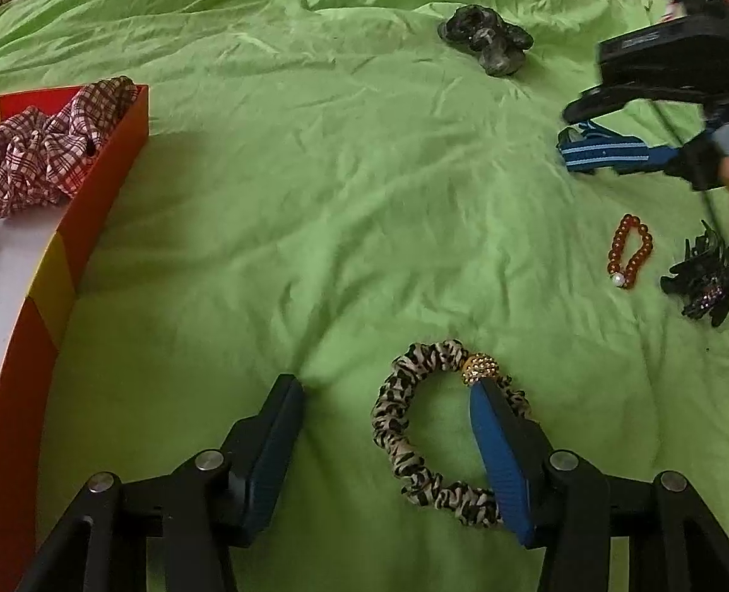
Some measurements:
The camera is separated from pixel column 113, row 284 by 11.9 centimetres.
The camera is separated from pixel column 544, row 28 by 37.2 centimetres.
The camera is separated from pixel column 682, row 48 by 11.5 centimetres.
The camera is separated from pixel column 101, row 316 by 11.0 centimetres.
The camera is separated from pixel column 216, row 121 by 18.8 centimetres.
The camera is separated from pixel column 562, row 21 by 37.3 centimetres.
